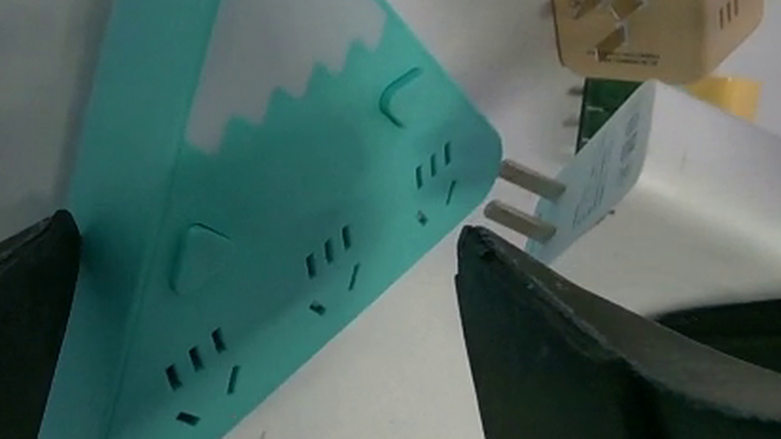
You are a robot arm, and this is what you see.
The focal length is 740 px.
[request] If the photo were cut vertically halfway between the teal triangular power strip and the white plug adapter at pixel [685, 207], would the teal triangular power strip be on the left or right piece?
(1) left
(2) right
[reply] 1
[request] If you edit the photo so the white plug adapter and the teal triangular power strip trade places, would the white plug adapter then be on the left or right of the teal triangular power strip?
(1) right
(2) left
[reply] 2
